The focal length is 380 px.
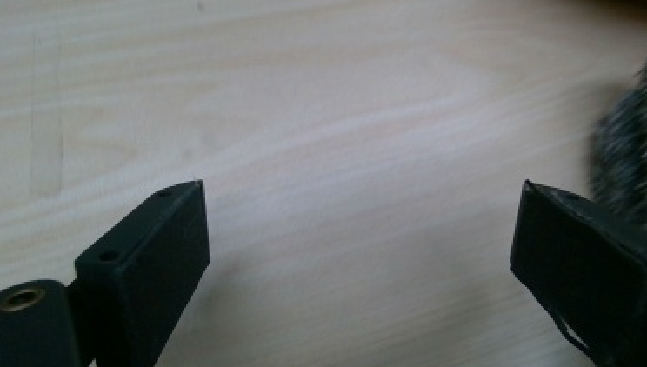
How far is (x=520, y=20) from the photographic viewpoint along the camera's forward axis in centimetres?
16.4

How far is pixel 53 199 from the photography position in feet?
0.39

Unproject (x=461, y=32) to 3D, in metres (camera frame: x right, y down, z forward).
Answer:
(0.059, -0.064, 0.159)

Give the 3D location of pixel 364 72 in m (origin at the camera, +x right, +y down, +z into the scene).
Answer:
(0.016, -0.043, 0.147)

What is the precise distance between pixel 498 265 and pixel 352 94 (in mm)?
77

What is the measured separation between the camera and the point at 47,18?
0.16 metres

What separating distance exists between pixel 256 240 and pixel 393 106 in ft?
0.23

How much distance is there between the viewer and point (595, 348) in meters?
0.07

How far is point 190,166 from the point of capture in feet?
0.41

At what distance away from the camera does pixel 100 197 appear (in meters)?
0.12

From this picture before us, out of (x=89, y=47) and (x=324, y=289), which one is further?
(x=89, y=47)

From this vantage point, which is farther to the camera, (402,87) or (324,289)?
(402,87)

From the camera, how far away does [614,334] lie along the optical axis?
2.58 inches

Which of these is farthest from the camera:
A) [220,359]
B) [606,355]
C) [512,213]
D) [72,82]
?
[72,82]

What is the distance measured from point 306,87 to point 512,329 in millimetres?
104

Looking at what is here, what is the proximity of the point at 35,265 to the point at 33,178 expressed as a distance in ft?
0.10

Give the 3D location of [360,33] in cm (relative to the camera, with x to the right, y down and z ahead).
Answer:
(1.6, -6.2, 15.7)

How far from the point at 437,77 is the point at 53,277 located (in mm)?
145

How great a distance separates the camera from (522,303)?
0.11 meters

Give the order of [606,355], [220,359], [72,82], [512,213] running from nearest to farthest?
[606,355] < [220,359] < [512,213] < [72,82]

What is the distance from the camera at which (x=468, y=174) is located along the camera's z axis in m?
0.13

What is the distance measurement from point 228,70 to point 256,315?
9.2 centimetres

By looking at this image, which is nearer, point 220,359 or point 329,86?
point 220,359
